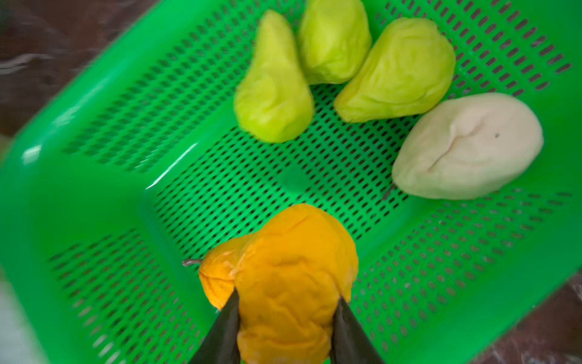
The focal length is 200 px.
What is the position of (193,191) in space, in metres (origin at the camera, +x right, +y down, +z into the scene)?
(-0.099, 0.008, 0.222)

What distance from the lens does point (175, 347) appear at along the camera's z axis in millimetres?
172

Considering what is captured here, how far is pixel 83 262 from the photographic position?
15.8cm

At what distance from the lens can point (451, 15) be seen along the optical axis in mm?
157

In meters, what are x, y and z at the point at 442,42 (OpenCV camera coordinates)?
(0.110, -0.092, 0.142)

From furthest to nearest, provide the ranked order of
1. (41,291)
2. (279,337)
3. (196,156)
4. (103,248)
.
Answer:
(196,156) → (103,248) → (41,291) → (279,337)

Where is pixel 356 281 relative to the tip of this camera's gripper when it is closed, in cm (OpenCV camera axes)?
(6.6, 3.3, 9.1)

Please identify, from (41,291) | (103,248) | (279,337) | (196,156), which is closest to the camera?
(279,337)

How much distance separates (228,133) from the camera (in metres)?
0.222

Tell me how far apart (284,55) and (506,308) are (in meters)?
0.201

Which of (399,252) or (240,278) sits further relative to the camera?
(399,252)

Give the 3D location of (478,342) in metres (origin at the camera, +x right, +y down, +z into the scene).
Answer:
(0.102, 0.078, 0.107)

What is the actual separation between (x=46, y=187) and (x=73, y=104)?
0.202ft

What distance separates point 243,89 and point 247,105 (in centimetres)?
1.5

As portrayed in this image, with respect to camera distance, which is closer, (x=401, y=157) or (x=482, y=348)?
(x=482, y=348)

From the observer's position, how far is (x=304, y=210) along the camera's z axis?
9.4 centimetres

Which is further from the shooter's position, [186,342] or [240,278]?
[186,342]

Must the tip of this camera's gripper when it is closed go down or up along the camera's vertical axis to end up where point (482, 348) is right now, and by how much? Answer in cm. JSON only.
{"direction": "down", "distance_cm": 2.9}

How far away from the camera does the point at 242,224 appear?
21.5 cm

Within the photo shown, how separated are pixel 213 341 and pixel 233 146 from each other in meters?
0.183

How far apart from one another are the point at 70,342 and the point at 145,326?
4.5 centimetres

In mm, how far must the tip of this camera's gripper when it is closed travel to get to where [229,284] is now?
28

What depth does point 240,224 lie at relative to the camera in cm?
21.5

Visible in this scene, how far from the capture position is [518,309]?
10.6cm

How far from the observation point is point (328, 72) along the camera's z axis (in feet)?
0.577

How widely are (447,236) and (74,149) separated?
289 millimetres

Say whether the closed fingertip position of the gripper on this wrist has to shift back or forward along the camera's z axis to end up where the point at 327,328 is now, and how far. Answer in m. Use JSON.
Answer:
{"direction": "back", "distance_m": 0.021}
